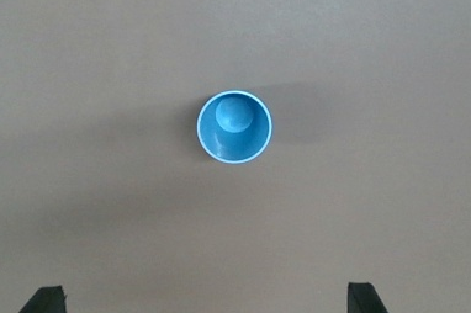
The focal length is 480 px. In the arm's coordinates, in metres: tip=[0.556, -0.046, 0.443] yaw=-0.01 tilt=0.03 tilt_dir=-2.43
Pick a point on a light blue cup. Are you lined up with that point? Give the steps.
Light blue cup: pixel (233, 122)
Spot straight below the gripper: (234, 118)
Offset right in the image ~ -0.001 m
Offset up in the image ~ -0.004 m
Image right, in the arm's axes = (cos(yaw), sin(yaw)) = (cos(-0.01), sin(-0.01)) = (1.000, -0.010)
Image up, in the arm's axes = (-sin(yaw), cos(yaw)) = (0.010, 1.000)
Move = offset right * image right + offset up * image up = -0.001 * (1.000, -0.010) + (-0.004) * (0.010, 1.000) = (-0.001, -0.004) m
Goal = tip + move = (0.556, -0.046) + (-0.001, -0.004) = (0.555, -0.050) m
Distance to move = sqrt((-0.001)**2 + (-0.004)**2) = 0.004 m
Lined up (within 0.02 m)? 0.004 < 0.02, so yes
